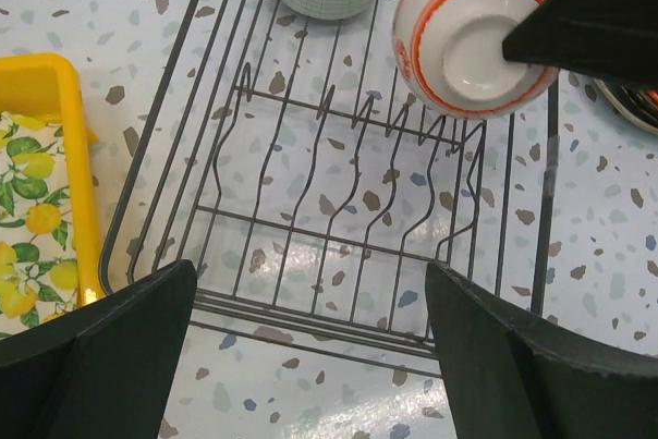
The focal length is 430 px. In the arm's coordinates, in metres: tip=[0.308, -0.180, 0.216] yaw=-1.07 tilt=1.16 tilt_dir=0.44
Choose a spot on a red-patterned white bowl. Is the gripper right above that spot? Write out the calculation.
Red-patterned white bowl: at (458, 11)
Going straight down, the gripper lands at: (282, 308)
Offset right in the picture: about 0.080 m
Offset up in the picture: about 0.143 m
Picture right, in the arm's axes = (cos(yaw), sin(yaw)) = (cos(-1.07), sin(-1.07)) = (0.480, -0.877)
Picture up, in the arm's axes = (-sin(yaw), cos(yaw)) = (0.877, 0.480)
Move = offset right * picture right + offset up * picture up = 0.080 * (0.480, -0.877) + 0.143 * (0.877, 0.480) = (0.164, -0.002) m
New position = tip + move = (0.308, -0.180) + (0.164, -0.002) = (0.472, -0.182) m
Length of the move = sqrt(0.164^2 + (-0.002)^2) = 0.164 m
Lined up (within 0.02 m)? 0.164 >= 0.02, so no
